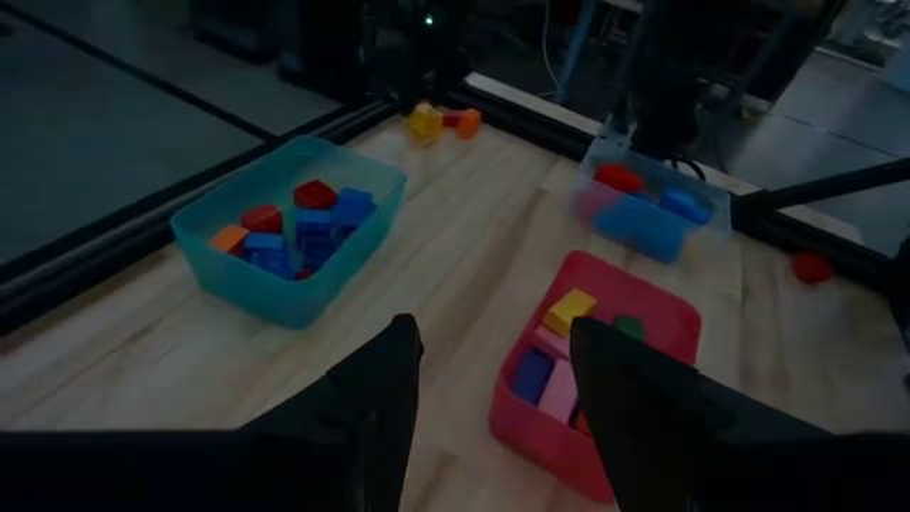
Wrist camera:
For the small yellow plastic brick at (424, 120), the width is 5.1 cm.
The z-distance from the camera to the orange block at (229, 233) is 39.6 cm.
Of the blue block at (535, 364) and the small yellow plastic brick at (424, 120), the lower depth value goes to the blue block.
